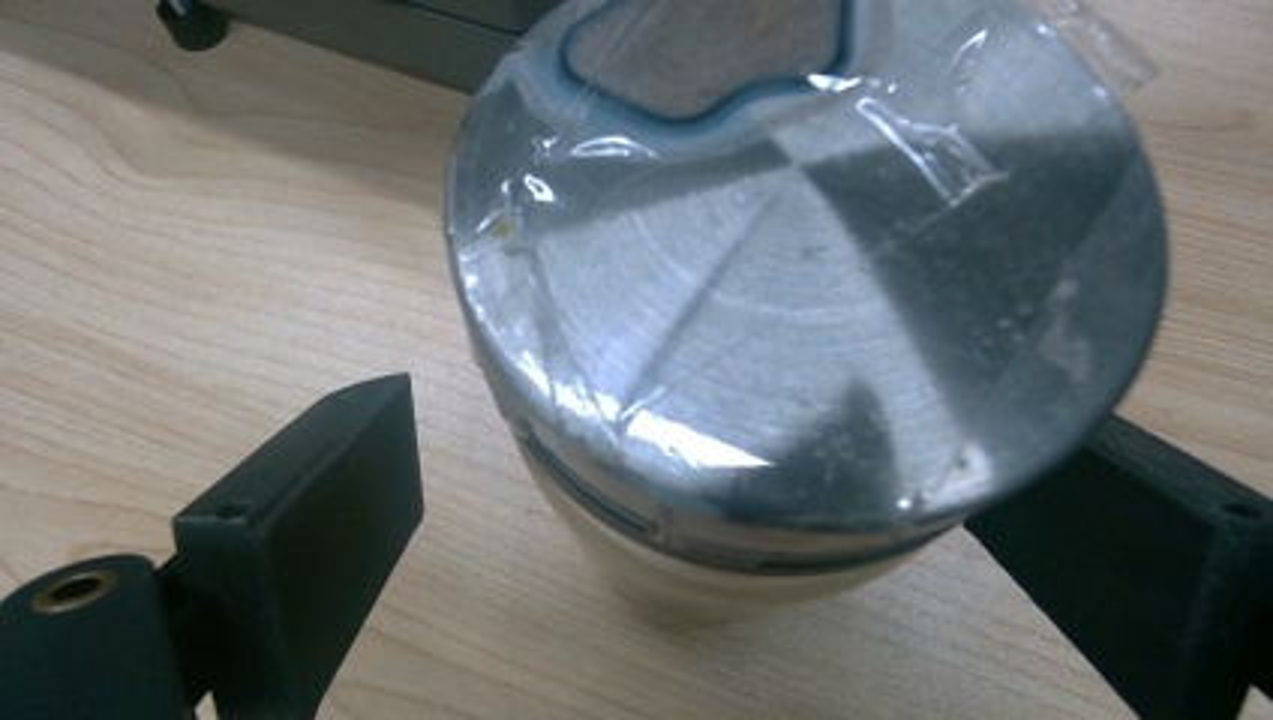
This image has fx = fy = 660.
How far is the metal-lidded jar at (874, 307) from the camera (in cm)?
4.5
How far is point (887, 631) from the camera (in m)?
0.133
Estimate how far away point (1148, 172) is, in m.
0.048
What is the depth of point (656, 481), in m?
0.043
